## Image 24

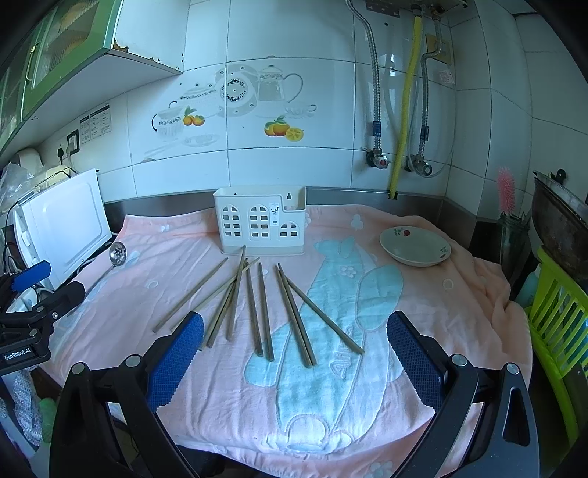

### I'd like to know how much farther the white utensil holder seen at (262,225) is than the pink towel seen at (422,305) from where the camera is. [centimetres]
11.8

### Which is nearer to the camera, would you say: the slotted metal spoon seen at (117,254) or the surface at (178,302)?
surface at (178,302)

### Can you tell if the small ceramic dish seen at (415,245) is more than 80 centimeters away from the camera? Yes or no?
No

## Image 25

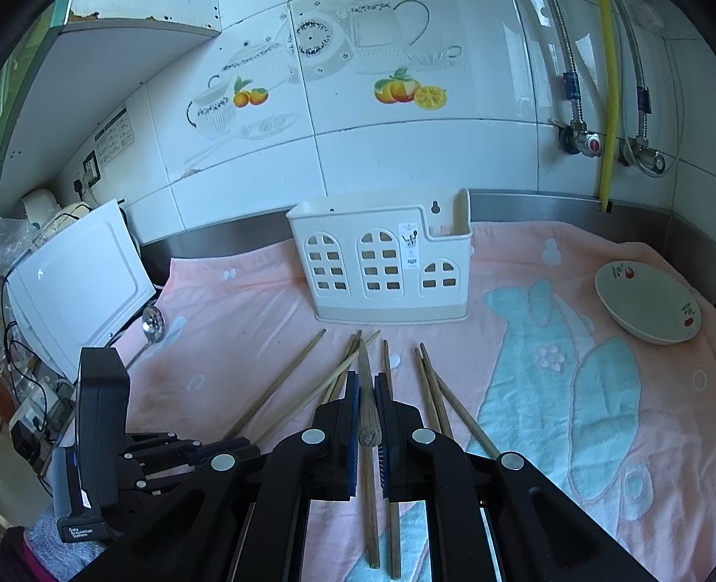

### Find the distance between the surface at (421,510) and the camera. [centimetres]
15.8

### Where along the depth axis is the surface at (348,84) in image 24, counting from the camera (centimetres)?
44.9

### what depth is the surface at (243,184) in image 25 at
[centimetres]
45.4

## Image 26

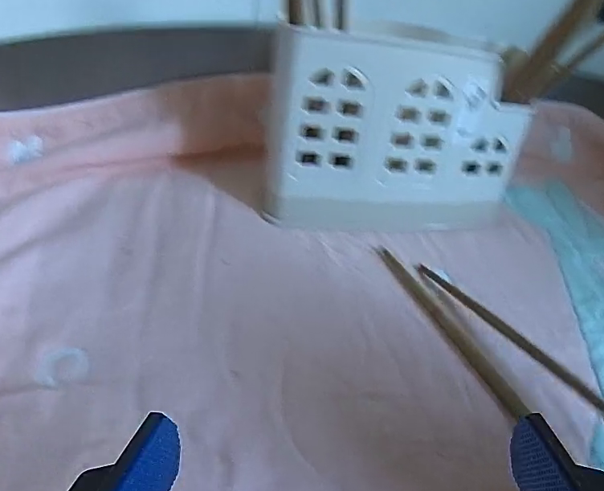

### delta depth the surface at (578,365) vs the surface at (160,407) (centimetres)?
4.5

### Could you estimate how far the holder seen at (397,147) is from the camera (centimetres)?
33.1

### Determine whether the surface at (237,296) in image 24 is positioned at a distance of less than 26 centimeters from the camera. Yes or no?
No

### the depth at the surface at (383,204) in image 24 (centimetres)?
58.8

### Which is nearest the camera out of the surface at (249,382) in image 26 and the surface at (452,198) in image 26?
surface at (249,382) in image 26

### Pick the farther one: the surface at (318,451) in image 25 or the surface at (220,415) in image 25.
surface at (220,415) in image 25

